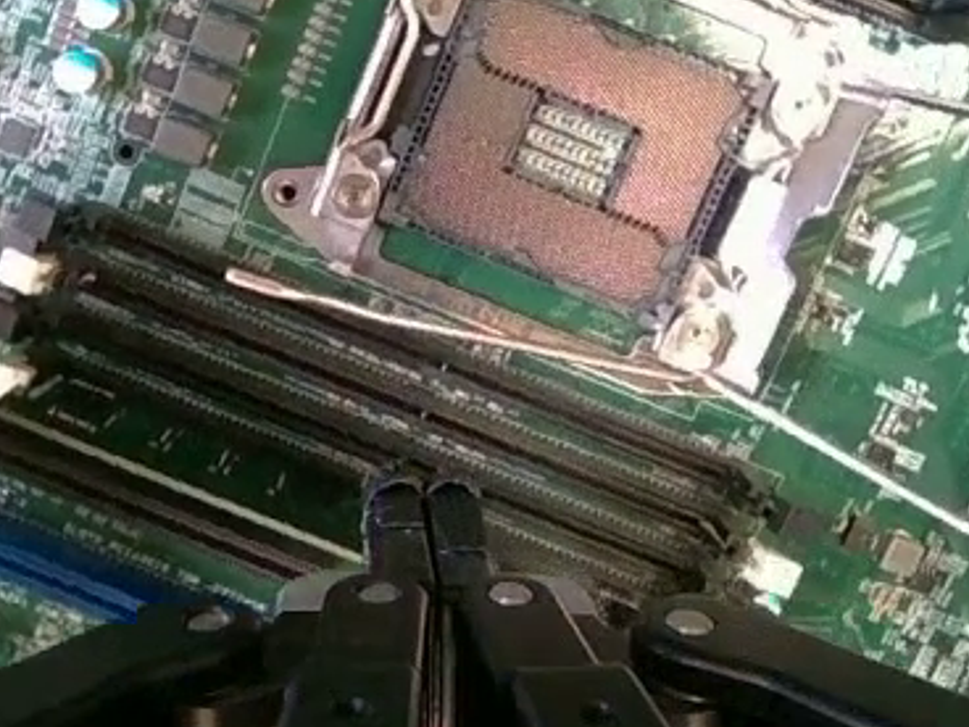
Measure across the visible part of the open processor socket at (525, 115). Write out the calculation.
Physical span ≈ 8.5 cm
Edges: (369, 54), (800, 224)
Apparent span = √((800 − 369)² + (224 − 54)²) = 463 px
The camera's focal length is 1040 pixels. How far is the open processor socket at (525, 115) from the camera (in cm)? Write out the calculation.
Depth = focal length × physical span / apparent span = 1040 × 8.5 / 463 = 19.1 cm
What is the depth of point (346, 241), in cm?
19.9
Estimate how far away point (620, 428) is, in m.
0.20
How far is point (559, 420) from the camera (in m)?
0.20
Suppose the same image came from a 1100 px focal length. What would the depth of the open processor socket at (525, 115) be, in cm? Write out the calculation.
Depth = focal length × physical span / apparent span = 1100 × 8.5 / 463 = 20.2 cm
